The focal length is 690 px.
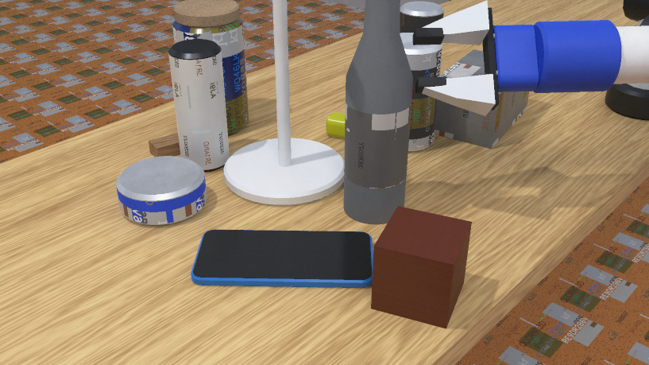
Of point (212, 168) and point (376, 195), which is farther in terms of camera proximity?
point (212, 168)

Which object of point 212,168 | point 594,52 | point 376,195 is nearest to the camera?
point 594,52

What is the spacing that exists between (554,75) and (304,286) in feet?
0.913

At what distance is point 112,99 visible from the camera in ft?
9.162

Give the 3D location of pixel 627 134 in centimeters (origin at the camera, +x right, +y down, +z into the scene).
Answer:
(36.4, -5.7, 82.7)

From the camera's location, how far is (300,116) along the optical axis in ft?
2.860

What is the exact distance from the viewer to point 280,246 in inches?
24.15

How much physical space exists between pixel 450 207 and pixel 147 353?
12.87 inches

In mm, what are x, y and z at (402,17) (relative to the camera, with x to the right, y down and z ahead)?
(92, -195, 818)

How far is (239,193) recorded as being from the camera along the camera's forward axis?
0.697 meters

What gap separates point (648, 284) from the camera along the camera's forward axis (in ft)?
5.795

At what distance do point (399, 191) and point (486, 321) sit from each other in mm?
152

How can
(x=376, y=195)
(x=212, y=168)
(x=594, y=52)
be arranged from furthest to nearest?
(x=212, y=168)
(x=376, y=195)
(x=594, y=52)

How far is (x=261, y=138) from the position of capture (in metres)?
0.817

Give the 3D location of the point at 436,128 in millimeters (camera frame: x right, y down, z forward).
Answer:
(134, -64, 821)

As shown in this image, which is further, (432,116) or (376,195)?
(432,116)

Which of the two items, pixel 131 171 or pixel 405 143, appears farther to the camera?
pixel 131 171

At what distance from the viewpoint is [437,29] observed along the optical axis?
609mm

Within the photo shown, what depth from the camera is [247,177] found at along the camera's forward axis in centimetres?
70.8

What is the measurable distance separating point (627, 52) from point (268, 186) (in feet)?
1.153

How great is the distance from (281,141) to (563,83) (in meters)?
0.280

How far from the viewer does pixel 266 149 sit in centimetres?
76.4

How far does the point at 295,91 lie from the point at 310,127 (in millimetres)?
118
